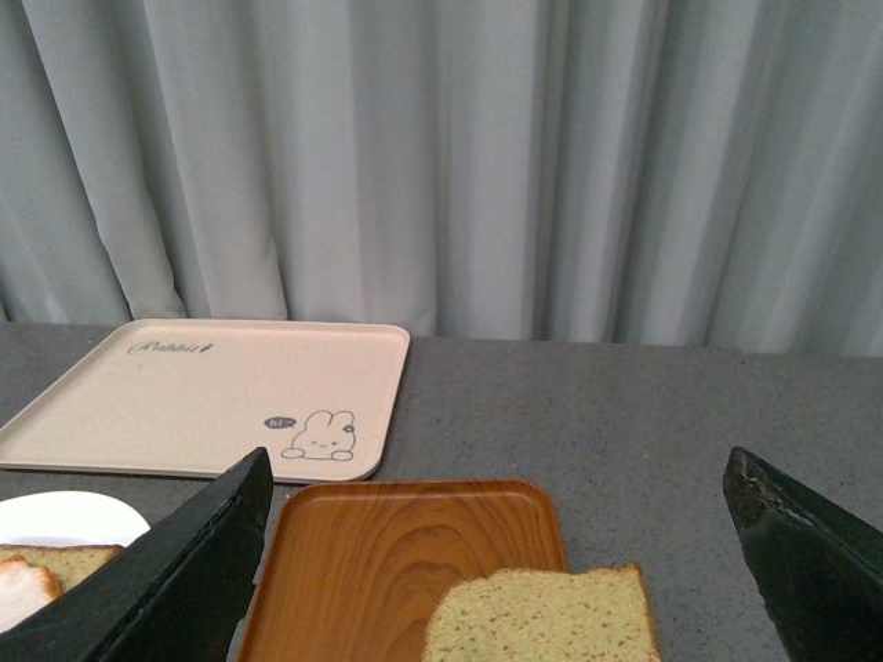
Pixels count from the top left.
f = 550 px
From where this photo was taken, how far away is the orange tray seen at 366,555?
1. 0.41 meters
2. 0.21 meters
3. 0.11 meters
Answer:
1
how much to move the arm left or right and up or down so it lines up with the orange tray seen at 366,555
1. right 0.07 meters, then down 0.28 meters
2. right 0.07 meters, then up 0.28 meters
3. left 0.07 meters, then up 0.28 meters
4. left 0.07 meters, then down 0.28 meters
Answer:
4
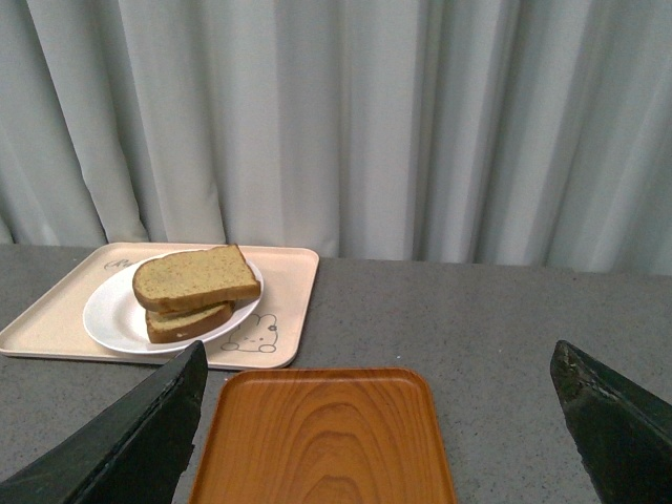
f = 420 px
From where this photo was taken, how far away is the orange tray seen at 299,436?
1. 0.40 meters
2. 0.82 meters
Answer:
1
how much to move the arm left or right and up or down so it lines up with the orange tray seen at 299,436
1. right 0.04 meters, then down 0.28 meters
2. left 0.04 meters, then up 0.28 meters
3. left 0.04 meters, then down 0.28 meters
4. right 0.04 meters, then up 0.28 meters
Answer:
3
